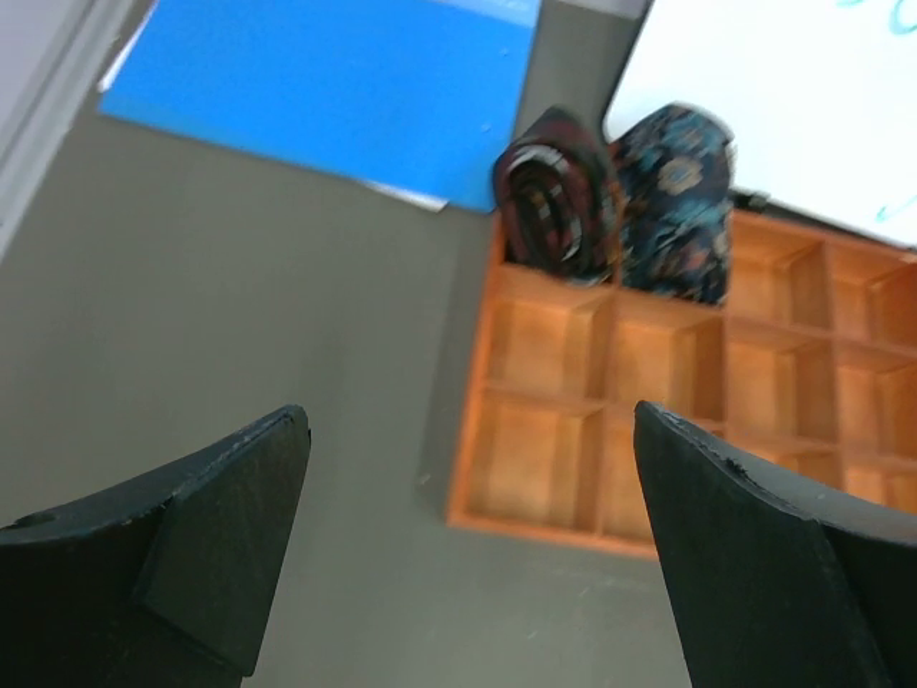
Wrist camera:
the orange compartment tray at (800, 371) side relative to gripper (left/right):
right
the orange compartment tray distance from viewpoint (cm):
43.0
